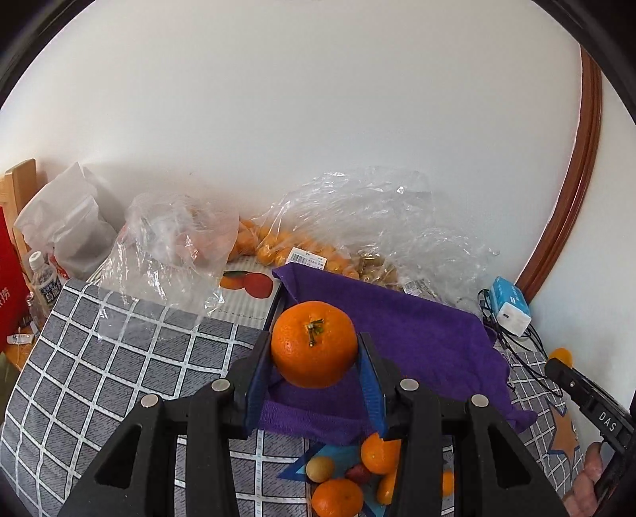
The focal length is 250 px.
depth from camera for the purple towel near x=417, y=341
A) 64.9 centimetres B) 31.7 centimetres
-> B
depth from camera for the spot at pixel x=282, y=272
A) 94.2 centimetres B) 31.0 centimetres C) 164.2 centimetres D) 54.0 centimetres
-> B
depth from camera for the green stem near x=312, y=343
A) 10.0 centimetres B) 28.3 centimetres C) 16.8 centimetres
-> A
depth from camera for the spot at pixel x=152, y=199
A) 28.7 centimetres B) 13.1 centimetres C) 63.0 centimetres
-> A
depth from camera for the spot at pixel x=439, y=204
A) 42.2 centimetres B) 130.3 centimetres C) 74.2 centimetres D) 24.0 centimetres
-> A
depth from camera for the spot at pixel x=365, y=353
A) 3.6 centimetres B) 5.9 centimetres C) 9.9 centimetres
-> C
